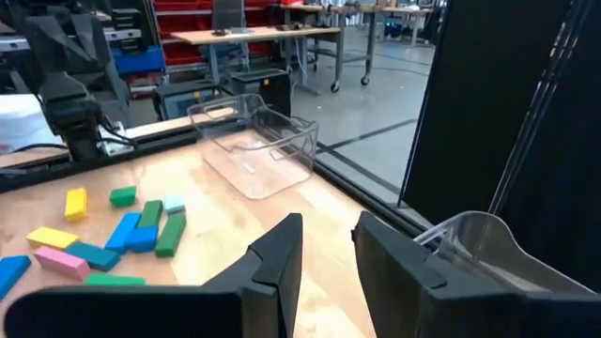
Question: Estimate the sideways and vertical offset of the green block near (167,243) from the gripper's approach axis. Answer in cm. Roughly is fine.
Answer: Left 20 centimeters, down 18 centimeters

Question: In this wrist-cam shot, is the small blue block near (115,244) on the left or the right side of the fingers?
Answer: Left

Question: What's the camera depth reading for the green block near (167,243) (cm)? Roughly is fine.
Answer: Around 42 centimeters

